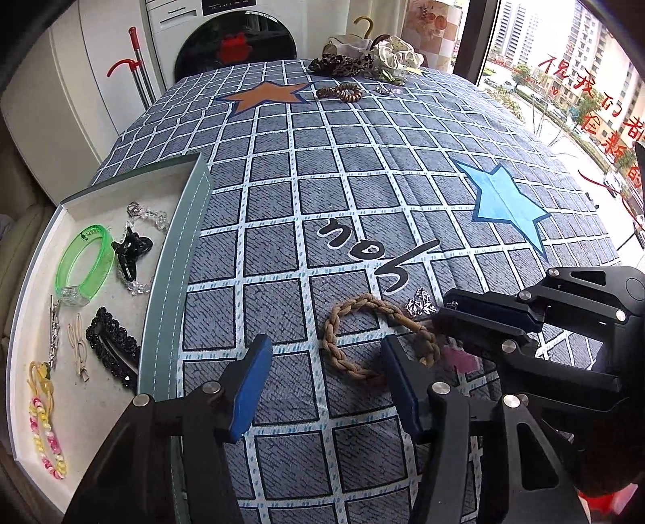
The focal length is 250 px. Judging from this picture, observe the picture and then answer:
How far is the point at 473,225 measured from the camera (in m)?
0.171

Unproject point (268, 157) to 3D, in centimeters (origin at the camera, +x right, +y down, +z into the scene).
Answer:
(-5.1, -10.7, 20.2)

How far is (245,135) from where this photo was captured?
0.737 ft

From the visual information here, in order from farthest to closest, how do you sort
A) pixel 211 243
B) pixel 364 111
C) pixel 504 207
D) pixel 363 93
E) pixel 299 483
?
pixel 363 93
pixel 364 111
pixel 504 207
pixel 211 243
pixel 299 483

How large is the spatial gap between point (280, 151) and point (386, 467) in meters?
0.248

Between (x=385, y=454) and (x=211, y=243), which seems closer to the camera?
(x=385, y=454)

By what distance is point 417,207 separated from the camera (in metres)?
0.175

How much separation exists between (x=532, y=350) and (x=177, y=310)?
0.612 feet

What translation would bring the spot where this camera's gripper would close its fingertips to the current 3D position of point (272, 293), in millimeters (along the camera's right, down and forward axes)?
(-30, -25, 10)

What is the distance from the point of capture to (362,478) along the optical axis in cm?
9.3

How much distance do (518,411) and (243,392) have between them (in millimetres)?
95

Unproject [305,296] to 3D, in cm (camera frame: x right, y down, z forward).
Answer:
(-1.1, 1.1, 14.0)

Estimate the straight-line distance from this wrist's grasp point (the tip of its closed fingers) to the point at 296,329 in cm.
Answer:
1.6

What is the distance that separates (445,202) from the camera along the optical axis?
7.12 inches

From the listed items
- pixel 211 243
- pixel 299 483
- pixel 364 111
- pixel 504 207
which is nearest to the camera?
pixel 299 483

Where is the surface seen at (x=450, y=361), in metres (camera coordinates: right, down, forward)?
(0.070, 0.048, 0.122)

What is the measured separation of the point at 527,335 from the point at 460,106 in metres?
0.396

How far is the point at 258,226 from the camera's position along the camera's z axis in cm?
16.4

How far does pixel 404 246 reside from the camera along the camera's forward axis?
15.9 cm

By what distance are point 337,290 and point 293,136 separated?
0.171 metres

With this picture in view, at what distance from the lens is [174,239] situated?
12.3 centimetres

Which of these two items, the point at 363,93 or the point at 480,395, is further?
the point at 363,93

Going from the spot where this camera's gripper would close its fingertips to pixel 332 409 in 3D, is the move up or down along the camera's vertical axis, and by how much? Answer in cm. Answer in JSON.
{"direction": "down", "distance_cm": 3.2}

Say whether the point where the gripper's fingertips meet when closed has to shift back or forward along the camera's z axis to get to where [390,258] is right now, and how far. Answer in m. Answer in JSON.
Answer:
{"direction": "forward", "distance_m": 0.023}

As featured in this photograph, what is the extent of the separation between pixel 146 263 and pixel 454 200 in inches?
9.65

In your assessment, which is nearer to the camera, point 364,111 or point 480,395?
point 480,395

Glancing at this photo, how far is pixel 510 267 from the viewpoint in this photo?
0.503 feet
